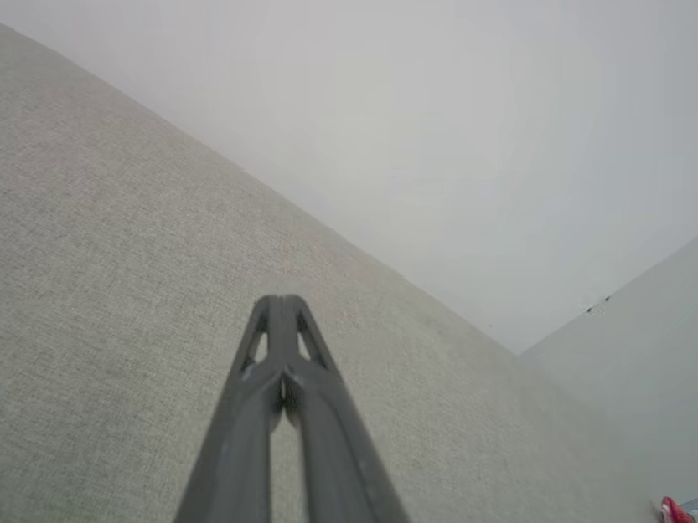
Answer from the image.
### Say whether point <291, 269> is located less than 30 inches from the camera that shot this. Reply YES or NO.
YES

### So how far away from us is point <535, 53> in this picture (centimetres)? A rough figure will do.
58 centimetres from the camera.

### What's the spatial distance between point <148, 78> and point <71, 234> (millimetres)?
approx 414 millimetres

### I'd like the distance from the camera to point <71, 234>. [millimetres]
Approximately 222 millimetres.

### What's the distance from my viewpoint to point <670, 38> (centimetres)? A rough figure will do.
Somewhere near 59 centimetres.

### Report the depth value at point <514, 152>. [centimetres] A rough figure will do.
Estimated at 66 centimetres.

